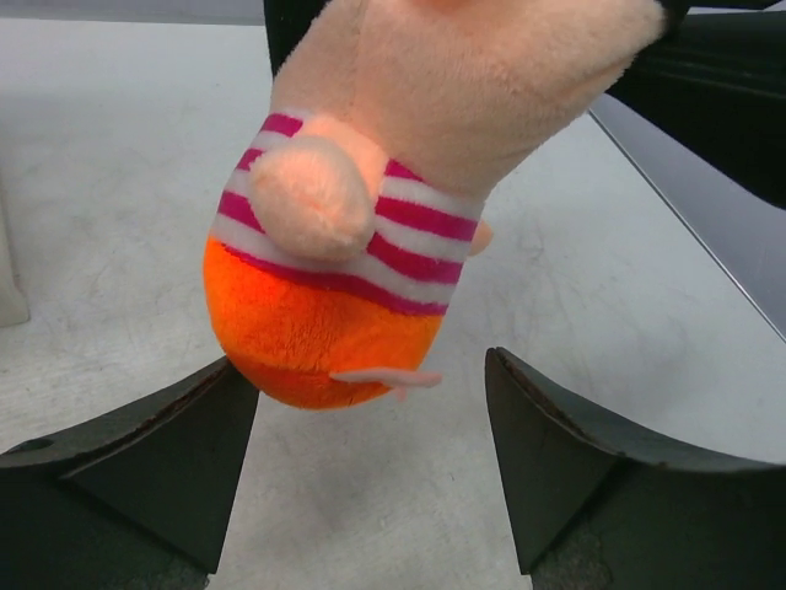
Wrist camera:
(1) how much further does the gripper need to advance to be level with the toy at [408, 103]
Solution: 0.014 m
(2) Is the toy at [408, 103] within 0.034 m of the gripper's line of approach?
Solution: no
